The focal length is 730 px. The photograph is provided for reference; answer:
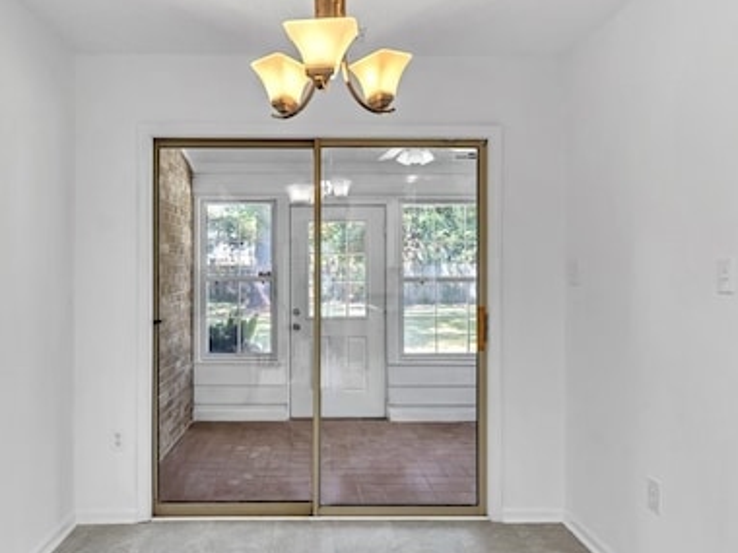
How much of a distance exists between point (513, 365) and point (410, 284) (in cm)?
76

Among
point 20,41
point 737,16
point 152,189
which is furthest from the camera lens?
point 152,189

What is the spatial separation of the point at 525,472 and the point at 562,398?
48 cm

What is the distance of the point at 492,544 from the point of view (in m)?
3.92

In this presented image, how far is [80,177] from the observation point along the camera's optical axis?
410 centimetres

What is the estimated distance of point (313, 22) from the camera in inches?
85.9

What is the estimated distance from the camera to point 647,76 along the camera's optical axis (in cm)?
322

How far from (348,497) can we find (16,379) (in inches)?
78.4

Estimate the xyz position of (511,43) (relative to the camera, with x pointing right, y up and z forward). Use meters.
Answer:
(0.78, 1.28, 4.01)

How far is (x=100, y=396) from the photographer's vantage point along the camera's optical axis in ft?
13.6

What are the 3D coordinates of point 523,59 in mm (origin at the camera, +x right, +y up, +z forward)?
(895, 1267, 4275)

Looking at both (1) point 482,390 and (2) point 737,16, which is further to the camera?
(1) point 482,390

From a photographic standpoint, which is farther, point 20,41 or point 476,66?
point 476,66

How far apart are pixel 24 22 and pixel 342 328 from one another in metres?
2.33

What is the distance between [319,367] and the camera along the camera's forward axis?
4.34 m

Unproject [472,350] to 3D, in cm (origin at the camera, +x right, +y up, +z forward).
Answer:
(61, -44, 441)

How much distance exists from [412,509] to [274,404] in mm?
1006

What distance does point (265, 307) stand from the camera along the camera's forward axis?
4373 millimetres

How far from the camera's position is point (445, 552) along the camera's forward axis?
378 cm

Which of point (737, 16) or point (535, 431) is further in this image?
point (535, 431)

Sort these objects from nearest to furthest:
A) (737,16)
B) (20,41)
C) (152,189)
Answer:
(737,16), (20,41), (152,189)

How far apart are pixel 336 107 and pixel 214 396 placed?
1864mm

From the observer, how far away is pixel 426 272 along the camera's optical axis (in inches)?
173
